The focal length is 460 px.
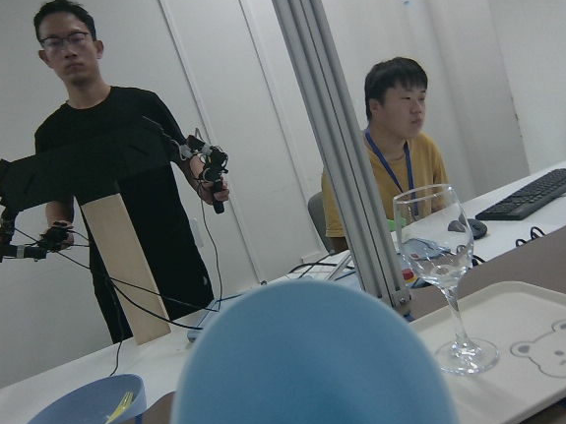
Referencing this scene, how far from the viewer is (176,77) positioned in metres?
2.273

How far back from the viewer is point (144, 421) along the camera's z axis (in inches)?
23.14

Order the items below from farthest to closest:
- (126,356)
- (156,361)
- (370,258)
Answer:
1. (126,356)
2. (156,361)
3. (370,258)

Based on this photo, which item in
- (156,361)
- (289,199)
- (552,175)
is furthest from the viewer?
(289,199)

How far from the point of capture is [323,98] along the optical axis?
627 mm

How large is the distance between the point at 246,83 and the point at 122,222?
4.609 ft

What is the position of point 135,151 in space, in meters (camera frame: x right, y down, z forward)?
(-0.368, -0.152, 1.138)

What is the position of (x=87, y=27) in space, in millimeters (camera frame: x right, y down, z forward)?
(-586, -554, 1367)

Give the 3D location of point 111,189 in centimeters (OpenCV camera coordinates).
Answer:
(-42.3, -5.6, 112.7)

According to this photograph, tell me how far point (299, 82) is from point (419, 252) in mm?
290

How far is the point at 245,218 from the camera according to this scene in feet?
8.028

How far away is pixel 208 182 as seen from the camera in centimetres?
130.4

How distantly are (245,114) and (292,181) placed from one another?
43.4 centimetres

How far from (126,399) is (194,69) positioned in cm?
185.8

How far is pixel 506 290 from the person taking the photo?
636 millimetres

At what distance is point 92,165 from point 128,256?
0.243 metres

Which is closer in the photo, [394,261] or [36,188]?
[394,261]

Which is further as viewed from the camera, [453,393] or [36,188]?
[36,188]

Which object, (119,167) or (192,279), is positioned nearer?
(119,167)

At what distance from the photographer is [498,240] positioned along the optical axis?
3.671 feet

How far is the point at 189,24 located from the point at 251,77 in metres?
0.392

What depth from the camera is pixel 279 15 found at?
1.994 ft

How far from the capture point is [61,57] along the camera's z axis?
1.337m
